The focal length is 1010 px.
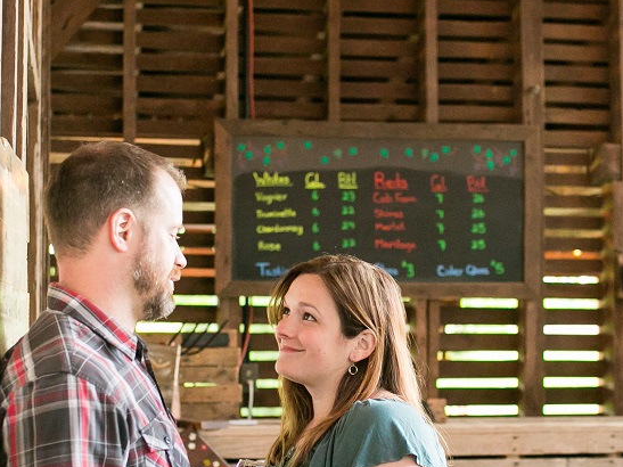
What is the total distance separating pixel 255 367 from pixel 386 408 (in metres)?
3.15

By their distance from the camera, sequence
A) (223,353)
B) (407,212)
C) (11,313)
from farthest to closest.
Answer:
(407,212) > (223,353) > (11,313)

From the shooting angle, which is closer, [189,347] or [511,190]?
[189,347]

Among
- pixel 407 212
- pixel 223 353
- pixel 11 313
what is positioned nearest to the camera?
pixel 11 313

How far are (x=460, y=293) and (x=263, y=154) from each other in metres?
1.33

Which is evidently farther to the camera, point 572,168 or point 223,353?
point 572,168

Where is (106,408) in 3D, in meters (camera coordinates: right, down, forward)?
(-0.30, 0.26, 1.49)

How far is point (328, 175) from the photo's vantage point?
564cm

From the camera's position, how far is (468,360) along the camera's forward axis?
18.9 feet

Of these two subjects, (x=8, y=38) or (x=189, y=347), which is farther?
(x=189, y=347)

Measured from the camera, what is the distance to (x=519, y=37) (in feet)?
19.3

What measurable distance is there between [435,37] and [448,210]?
3.27 feet

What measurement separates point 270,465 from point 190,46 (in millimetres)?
3809

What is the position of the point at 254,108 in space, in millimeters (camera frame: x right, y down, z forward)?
(-322, -702, 5728)

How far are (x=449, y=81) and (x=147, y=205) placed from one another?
4.50m

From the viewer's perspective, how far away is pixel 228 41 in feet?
18.4

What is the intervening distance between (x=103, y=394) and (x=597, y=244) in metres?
4.87

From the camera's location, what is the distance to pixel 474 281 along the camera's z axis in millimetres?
5654

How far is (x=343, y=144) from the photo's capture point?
18.6 ft

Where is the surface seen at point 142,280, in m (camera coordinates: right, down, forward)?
(-0.29, 0.08, 1.73)

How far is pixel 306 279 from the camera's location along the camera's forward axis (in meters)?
2.22

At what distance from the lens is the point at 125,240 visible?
5.59 feet

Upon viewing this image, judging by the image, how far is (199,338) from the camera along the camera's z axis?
16.3ft
